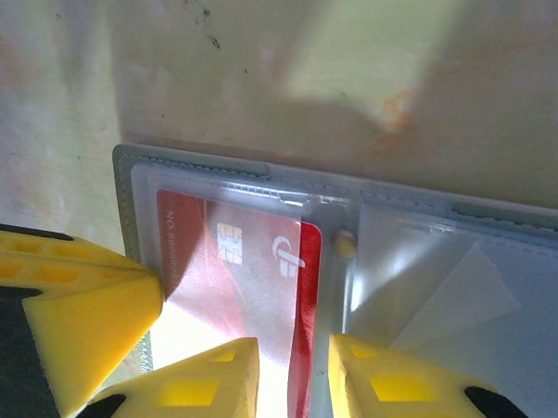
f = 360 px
From the viewpoint of this photo, the spot at pixel (233,114) is 96 millimetres away.
Along the camera's viewing axis, the red credit card @ (230,268) is 103 millimetres out.
The small round stud @ (340,240) sits 83 millimetres from the camera.
